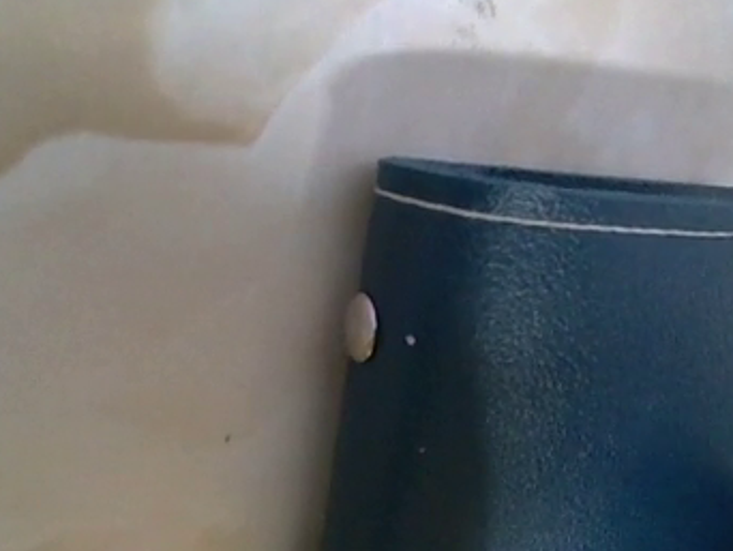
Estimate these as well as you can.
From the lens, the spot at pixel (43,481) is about 70 mm away.
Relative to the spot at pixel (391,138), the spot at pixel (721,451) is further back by 20 mm.
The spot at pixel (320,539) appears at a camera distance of 92 mm.
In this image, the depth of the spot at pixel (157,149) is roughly 70 mm.
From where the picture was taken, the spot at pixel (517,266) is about 80 mm away.
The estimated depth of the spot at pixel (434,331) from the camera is 78 mm.
